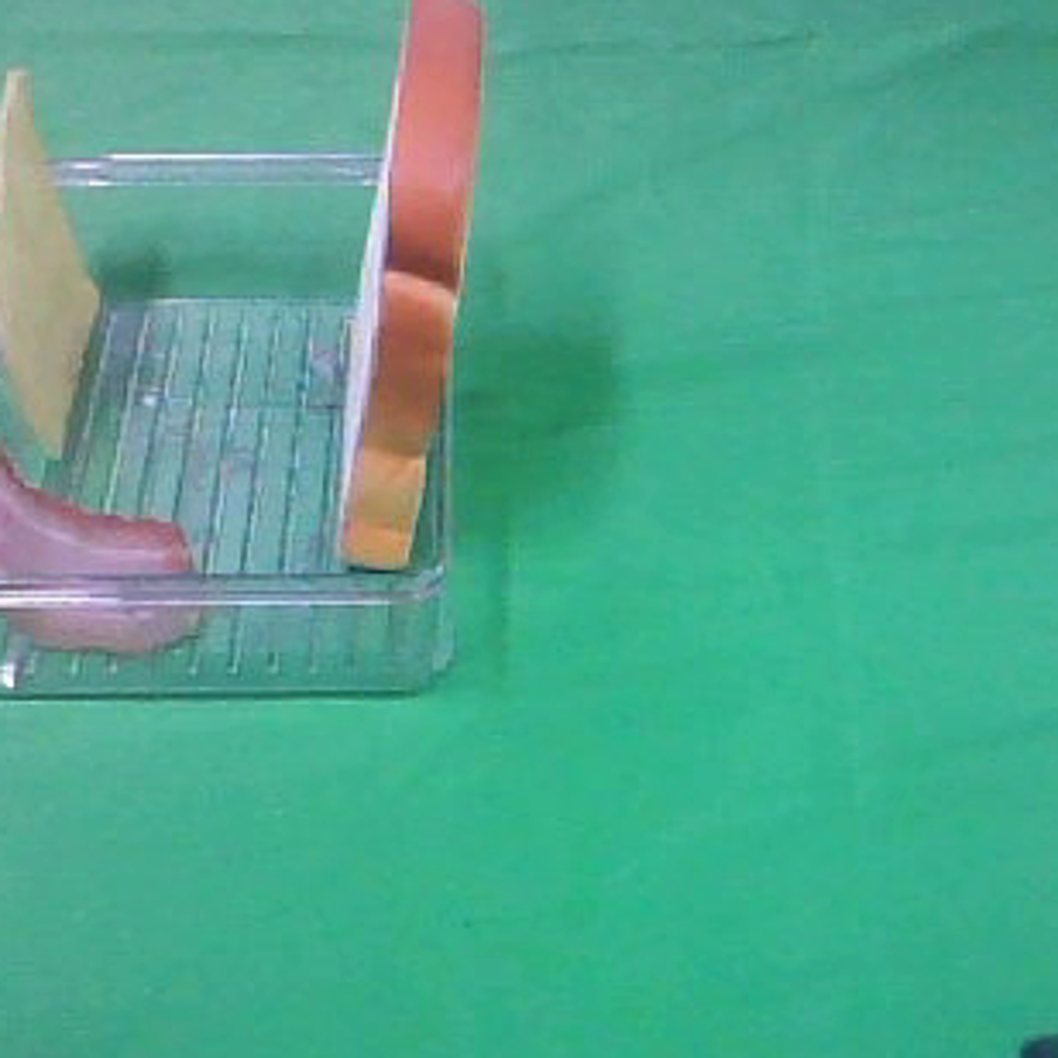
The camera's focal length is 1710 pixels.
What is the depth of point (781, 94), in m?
0.655
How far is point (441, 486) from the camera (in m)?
0.482
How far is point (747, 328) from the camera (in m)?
0.567
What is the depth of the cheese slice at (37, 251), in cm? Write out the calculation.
Physical size: about 10.3 cm
Edges: (8, 74), (68, 433)
Size in the image = sqrt((68 - 8)^2 + (433 - 74)^2) = 364 px
Distance = focal length * physical size / size in the image = 1710 * 10.3 / 364 = 48.4 cm
